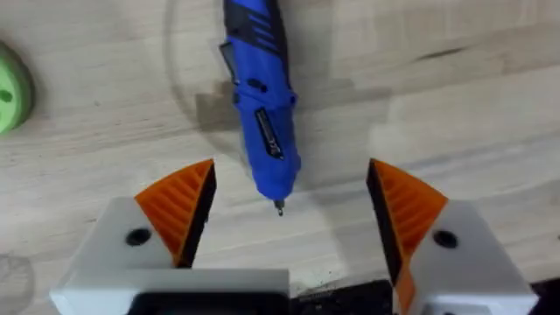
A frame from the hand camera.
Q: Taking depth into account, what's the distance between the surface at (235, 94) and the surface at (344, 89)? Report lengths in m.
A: 0.108 m
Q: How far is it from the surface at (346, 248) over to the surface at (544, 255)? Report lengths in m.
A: 0.289 m
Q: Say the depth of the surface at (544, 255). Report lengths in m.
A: 0.443 m
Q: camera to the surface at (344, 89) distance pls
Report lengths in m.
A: 0.312 m
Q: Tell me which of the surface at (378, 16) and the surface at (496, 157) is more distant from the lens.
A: the surface at (496, 157)
